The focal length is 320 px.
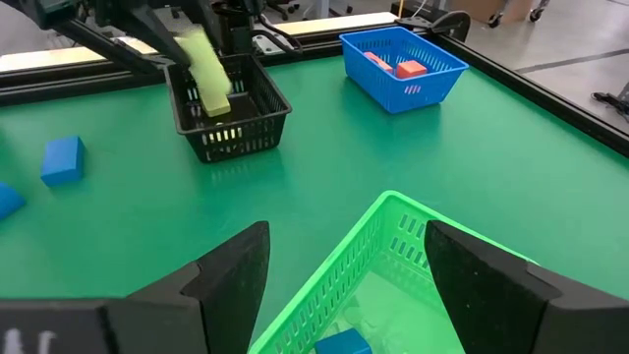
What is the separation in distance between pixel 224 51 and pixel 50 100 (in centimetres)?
23.3

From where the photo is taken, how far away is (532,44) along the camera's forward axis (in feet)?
7.927

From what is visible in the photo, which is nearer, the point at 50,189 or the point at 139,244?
the point at 139,244

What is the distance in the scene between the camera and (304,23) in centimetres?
59.1

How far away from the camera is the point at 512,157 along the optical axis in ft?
1.174

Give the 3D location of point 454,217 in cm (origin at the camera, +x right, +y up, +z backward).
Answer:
(12.9, -3.7, -29.5)

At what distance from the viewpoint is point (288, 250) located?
26.5cm

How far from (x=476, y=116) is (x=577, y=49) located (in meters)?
2.777

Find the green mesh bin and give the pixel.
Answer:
[413, 241]

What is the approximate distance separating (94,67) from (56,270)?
1.035ft

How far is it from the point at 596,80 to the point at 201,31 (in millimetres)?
2640

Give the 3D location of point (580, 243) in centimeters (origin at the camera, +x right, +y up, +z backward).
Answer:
(23.2, -5.7, -27.5)

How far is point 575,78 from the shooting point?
2056mm

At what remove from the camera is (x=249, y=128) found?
12.19 inches

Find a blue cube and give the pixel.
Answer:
(344, 343)

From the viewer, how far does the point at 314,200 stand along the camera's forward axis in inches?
11.97

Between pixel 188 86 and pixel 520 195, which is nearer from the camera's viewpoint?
pixel 520 195

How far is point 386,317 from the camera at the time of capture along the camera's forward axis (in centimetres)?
22.6

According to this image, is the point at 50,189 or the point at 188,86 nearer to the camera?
the point at 50,189
